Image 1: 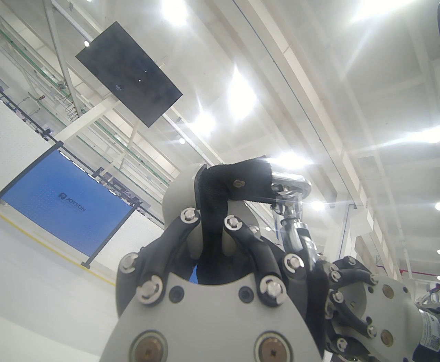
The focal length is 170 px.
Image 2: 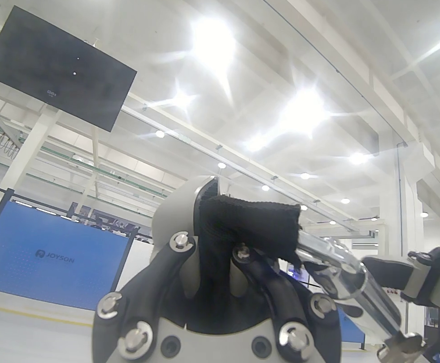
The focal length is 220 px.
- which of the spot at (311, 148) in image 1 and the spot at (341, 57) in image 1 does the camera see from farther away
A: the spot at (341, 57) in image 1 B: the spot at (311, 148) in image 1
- B: the spot at (311, 148) in image 1
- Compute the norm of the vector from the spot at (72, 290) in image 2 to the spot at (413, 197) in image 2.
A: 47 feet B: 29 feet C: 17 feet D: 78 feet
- B: 29 feet
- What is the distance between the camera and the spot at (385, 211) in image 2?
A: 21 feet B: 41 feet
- A: 21 feet
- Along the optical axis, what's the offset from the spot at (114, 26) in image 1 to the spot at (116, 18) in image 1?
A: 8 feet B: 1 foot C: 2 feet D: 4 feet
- A: 8 feet
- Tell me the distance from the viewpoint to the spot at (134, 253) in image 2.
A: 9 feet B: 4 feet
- A: 9 feet
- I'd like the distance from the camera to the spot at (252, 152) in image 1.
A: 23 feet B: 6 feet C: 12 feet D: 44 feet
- A: 23 feet
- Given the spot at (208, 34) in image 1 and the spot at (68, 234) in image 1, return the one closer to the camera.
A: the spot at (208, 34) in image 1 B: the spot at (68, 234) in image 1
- B: the spot at (68, 234) in image 1
